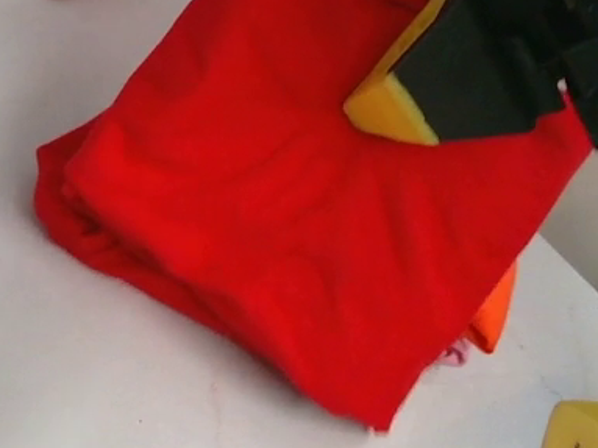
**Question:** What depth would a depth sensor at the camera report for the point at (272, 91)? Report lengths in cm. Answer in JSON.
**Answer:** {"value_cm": 23.6}

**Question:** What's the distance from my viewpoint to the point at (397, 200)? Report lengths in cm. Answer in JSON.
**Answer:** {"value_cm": 25.8}

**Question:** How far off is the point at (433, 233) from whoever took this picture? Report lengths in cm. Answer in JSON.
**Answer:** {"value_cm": 26.3}

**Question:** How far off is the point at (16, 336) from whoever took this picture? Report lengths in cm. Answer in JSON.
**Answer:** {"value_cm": 22.6}

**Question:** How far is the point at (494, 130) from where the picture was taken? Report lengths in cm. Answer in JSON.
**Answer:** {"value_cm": 23.5}

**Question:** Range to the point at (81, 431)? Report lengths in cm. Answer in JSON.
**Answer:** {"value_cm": 22.2}

